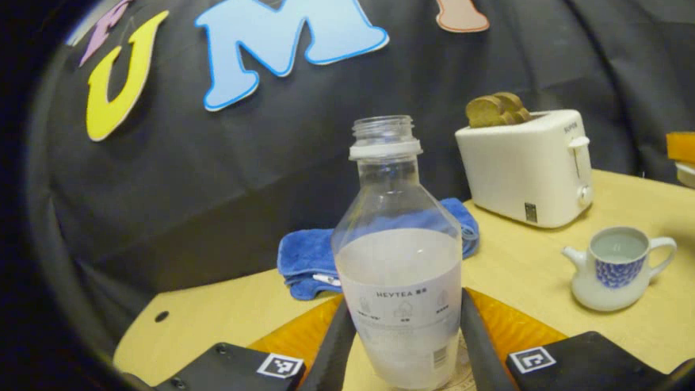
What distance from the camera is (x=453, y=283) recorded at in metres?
0.101

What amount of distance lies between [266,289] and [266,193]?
0.684 feet

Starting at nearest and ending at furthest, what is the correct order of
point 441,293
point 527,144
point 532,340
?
point 532,340, point 441,293, point 527,144

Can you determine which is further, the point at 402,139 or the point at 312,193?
the point at 312,193

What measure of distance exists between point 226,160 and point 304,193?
7.03 inches

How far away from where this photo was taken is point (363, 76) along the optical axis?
0.412 metres

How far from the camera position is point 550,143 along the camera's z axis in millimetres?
226

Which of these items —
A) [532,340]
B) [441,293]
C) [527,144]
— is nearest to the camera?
[532,340]

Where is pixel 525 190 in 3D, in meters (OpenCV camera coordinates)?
(0.239, -0.005, 0.280)

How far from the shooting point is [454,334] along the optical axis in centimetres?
11.1

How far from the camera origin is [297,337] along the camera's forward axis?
0.096 meters

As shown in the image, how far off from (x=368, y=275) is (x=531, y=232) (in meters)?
0.327

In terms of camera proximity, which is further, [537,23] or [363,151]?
[537,23]

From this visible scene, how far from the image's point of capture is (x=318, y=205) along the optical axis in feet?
1.553

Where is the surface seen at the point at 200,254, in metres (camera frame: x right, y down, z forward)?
(-0.364, 0.163, 0.524)

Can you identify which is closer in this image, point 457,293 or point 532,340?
point 532,340

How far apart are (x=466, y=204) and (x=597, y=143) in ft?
1.339

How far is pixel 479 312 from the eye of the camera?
99 mm

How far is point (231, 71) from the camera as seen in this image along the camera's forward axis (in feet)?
1.368

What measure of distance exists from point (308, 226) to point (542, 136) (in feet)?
1.403

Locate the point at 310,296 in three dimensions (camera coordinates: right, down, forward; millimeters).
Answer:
(-63, 173, 358)

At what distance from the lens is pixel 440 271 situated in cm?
9.6

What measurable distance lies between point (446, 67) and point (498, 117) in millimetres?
186
